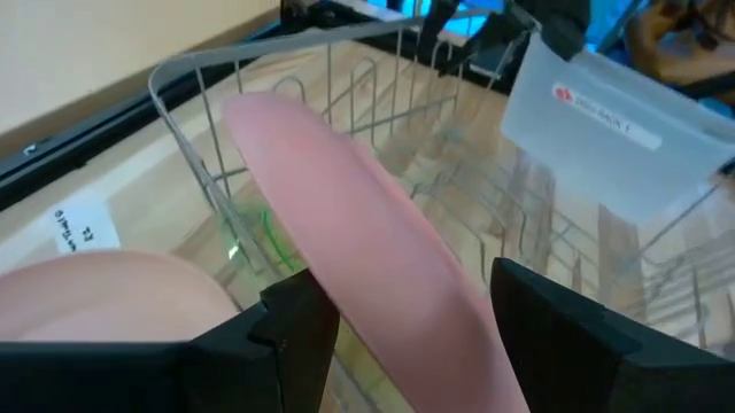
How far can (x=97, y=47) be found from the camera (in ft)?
1.658

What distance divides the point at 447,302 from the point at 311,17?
666mm

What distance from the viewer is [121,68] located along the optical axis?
0.481 meters

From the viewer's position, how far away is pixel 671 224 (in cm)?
43.1

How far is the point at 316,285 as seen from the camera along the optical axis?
84mm

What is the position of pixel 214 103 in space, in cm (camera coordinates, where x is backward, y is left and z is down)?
(-45.3, 19.2, -13.1)

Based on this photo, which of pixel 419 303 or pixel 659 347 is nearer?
pixel 659 347

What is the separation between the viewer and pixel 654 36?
1.059 m

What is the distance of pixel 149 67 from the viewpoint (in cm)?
49.4

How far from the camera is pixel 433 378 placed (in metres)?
0.078

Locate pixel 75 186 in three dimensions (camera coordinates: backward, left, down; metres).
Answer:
(-0.341, 0.274, -0.022)

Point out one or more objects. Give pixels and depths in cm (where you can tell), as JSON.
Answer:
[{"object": "rack", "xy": [239, 234]}, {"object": "plate", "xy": [333, 212], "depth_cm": 8.3}]

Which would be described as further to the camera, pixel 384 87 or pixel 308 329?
pixel 384 87

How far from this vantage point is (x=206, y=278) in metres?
0.240

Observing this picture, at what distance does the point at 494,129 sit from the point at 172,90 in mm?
411

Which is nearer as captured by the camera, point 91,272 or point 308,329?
point 308,329

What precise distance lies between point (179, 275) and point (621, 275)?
1.297ft

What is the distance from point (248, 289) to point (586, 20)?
34.5 centimetres
